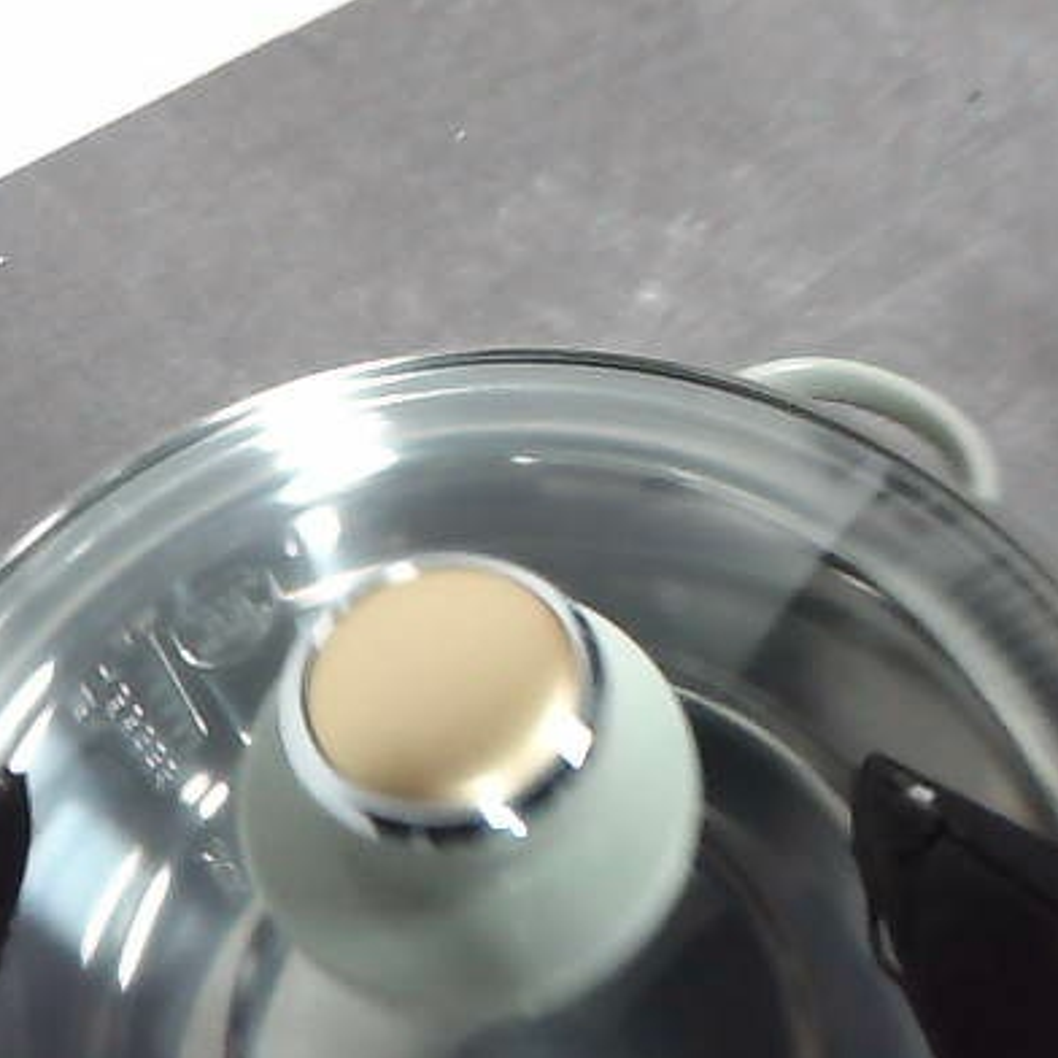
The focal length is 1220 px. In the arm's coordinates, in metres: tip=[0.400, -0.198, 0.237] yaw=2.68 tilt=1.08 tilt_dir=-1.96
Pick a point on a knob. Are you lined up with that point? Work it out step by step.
Knob: pixel (462, 786)
Spot straight below the gripper: (495, 987)
Gap right in the image ≈ -0.001 m
Gap up in the image ≈ 0.017 m
Image right, in the arm's axes = (cos(yaw), sin(yaw)) = (cos(2.68), sin(2.68)) = (-0.895, 0.445)
Image up, in the arm's axes = (-sin(yaw), cos(yaw)) = (-0.445, -0.895)
Move = gap right * image right + gap up * image up = -0.001 * (-0.895, 0.445) + 0.017 * (-0.445, -0.895) = (-0.007, -0.016) m
Target = tip + move = (0.400, -0.198) + (-0.007, -0.016) = (0.393, -0.214) m
Distance to move = sqrt((-0.007)^2 + (-0.016)^2) = 0.017 m
Lined up (within 0.02 m)? 0.017 < 0.02, so yes
